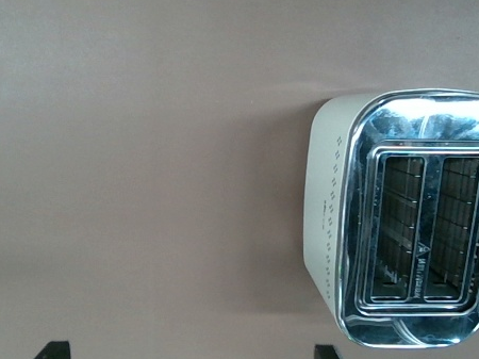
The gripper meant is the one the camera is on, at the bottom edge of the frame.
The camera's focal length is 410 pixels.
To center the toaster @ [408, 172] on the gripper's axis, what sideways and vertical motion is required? Right: 18.6 cm, then up: 6.3 cm.
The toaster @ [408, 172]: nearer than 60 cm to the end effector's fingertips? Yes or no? Yes.
